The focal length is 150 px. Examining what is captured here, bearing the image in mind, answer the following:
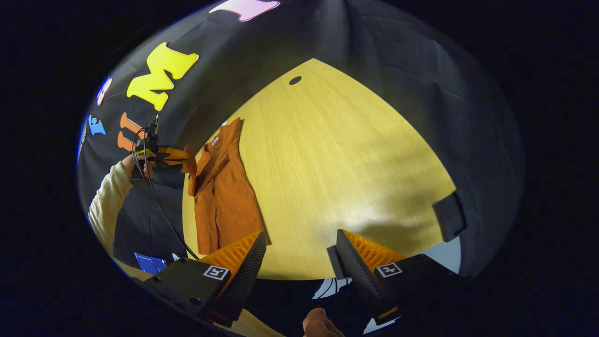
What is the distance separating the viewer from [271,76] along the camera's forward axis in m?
0.535

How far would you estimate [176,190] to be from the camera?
930 mm

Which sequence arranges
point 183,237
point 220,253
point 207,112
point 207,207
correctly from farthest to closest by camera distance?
point 183,237 > point 207,112 > point 207,207 > point 220,253

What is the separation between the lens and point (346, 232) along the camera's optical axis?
0.135 meters

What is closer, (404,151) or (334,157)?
(404,151)

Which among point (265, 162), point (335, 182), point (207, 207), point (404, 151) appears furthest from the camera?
point (207, 207)

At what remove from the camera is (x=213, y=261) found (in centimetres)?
7.6

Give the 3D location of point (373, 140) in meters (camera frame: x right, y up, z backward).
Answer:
(0.127, 0.062, -0.236)

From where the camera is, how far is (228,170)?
18.25 inches

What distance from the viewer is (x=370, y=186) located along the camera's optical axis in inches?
8.49

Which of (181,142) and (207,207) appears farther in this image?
(181,142)

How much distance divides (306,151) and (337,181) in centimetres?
10.3

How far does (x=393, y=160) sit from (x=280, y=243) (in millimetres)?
272

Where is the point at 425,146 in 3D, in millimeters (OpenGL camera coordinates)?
(199, 47, -176)

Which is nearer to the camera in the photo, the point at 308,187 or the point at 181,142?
the point at 308,187

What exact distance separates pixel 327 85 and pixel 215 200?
0.542m

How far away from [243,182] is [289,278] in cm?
29.9

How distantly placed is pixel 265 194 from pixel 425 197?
0.319 m

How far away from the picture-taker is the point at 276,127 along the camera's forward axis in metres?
0.407

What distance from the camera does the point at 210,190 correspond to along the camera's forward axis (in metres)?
0.485

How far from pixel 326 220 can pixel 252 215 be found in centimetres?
18.8

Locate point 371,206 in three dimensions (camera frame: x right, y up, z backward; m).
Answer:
(0.107, -0.059, -0.204)

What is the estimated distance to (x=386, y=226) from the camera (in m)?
0.180
